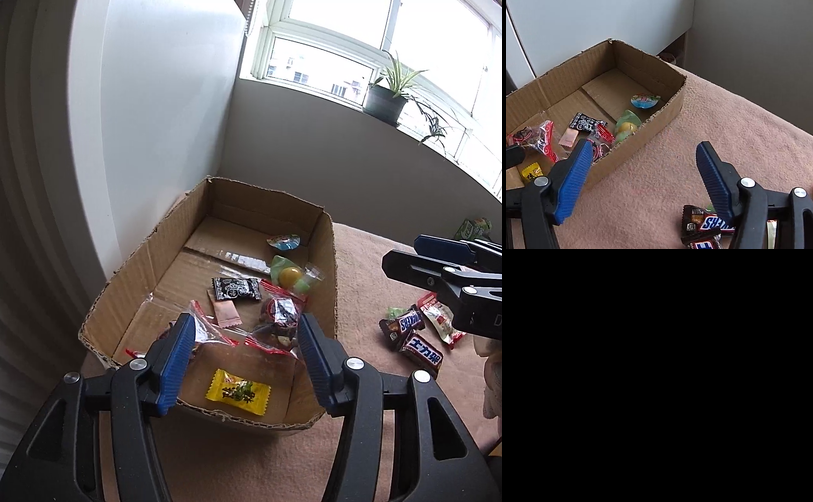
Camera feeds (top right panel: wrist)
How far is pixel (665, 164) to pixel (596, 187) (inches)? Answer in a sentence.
As the crow flies, pixel (665, 164) to pixel (596, 187) is 4 inches.

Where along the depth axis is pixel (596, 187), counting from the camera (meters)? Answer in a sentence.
In camera coordinates, pixel (596, 187) has a depth of 0.22 meters.

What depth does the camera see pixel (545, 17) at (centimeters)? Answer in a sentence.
Pixel (545, 17) lies at roughly 23 centimeters from the camera.

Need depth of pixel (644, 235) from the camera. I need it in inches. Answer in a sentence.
The range from the camera to pixel (644, 235) is 8 inches.

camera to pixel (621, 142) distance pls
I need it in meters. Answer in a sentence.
Pixel (621, 142) appears at a camera distance of 0.19 meters.

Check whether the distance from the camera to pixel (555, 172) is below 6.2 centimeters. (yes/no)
No.

